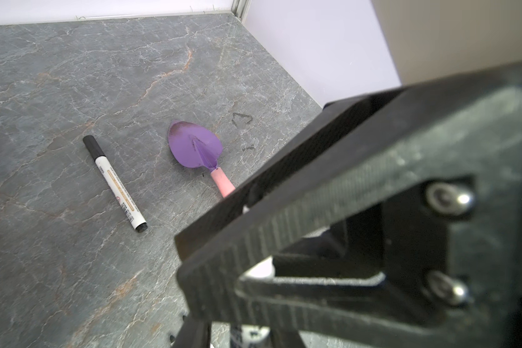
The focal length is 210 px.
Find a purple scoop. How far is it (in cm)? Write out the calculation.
Position in the image: (196, 146)
Opposite edges: (168, 139), (220, 153)
Apparent size = √((220 - 168)² + (153 - 139)²) = 54 px
Real size ≈ 8.2 cm
Distance from the camera = focal length × real size / apparent size = 210 × 8.2 / 54 = 31.9 cm
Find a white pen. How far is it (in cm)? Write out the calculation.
Position in the image: (129, 207)
Opposite edges: (86, 135), (143, 231)
Apparent size = √((143 - 86)² + (231 - 135)²) = 112 px
Real size ≈ 13.9 cm
Distance from the camera = focal length × real size / apparent size = 210 × 13.9 / 112 = 26.1 cm
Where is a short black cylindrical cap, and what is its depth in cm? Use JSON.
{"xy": [91, 144], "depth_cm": 26.6}
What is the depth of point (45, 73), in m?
0.301
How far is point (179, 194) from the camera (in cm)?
28.9
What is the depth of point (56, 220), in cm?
22.8
